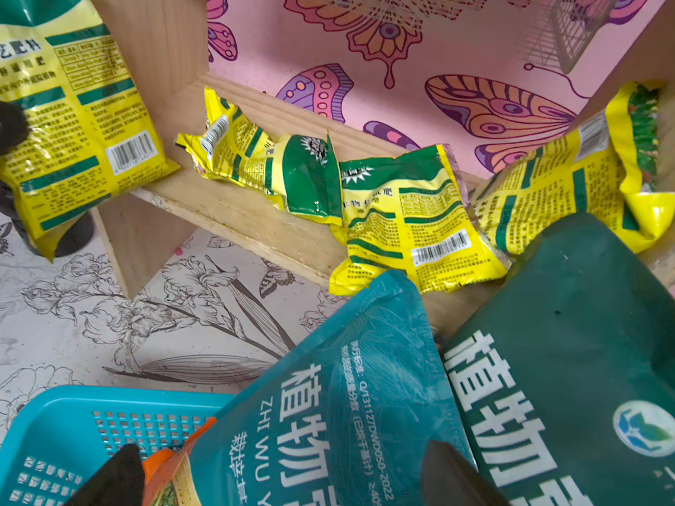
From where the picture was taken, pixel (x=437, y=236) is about 26.6cm away.
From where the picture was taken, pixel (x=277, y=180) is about 27.2cm away.
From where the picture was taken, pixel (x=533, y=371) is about 19.2cm away.
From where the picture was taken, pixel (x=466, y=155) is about 55.9cm away.
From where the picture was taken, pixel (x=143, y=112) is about 23.5cm away.
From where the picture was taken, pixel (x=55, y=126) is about 18.8cm away.
